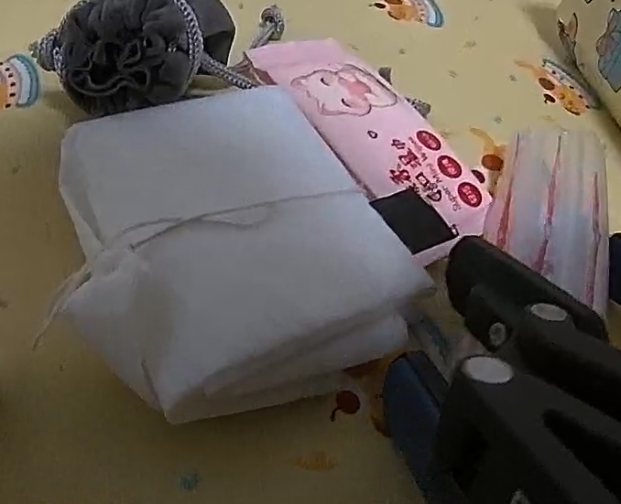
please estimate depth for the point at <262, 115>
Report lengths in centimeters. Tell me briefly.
The distance between the lens and the point at <262, 115> is 15.5 cm.
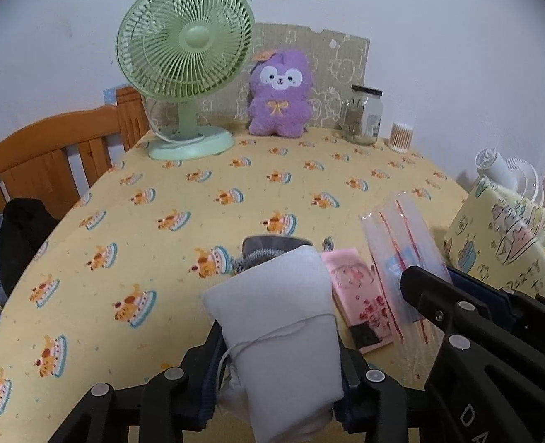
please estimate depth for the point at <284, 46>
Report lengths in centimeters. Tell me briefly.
The distance between the lens and the point at <284, 46> is 52.0 cm.
